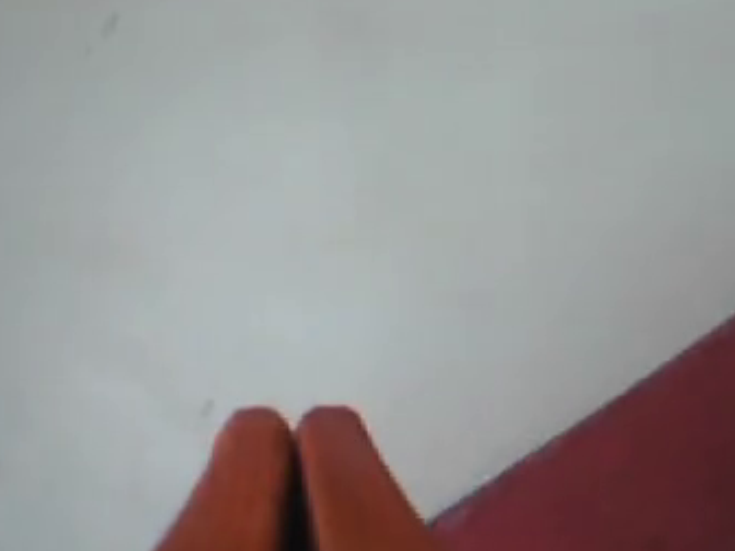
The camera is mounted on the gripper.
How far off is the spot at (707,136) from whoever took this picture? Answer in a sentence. The spot at (707,136) has a depth from the camera of 253 millimetres.
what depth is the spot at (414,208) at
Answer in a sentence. The distance from the camera to the spot at (414,208) is 265 millimetres.
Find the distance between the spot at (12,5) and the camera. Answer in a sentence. In this image, the depth of the spot at (12,5) is roughly 289 millimetres.
